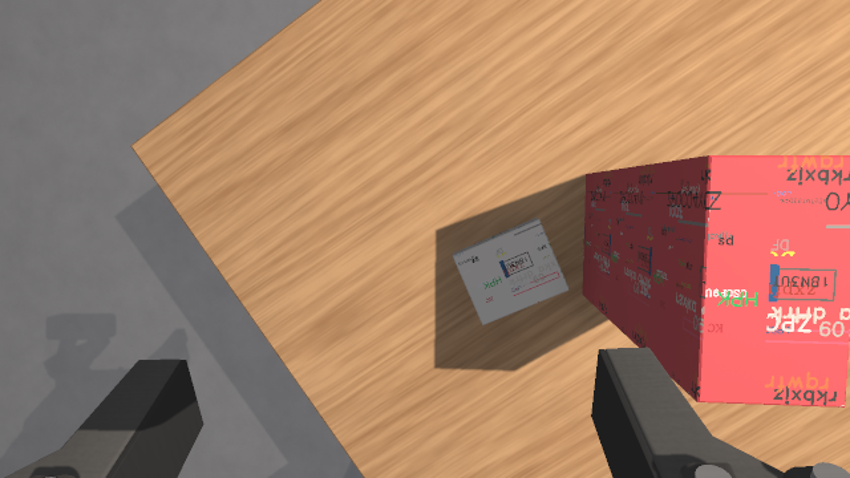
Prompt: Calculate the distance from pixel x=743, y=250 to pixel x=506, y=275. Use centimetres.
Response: Approximately 23.5 centimetres

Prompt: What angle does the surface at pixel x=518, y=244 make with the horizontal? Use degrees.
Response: Approximately 0 deg

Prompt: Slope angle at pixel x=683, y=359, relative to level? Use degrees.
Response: Approximately 90 deg

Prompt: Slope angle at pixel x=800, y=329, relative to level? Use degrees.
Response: Approximately 0 deg

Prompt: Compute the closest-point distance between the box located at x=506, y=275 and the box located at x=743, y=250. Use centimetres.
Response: Approximately 1.4 centimetres

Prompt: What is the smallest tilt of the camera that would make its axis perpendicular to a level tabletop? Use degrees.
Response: Approximately 7 deg

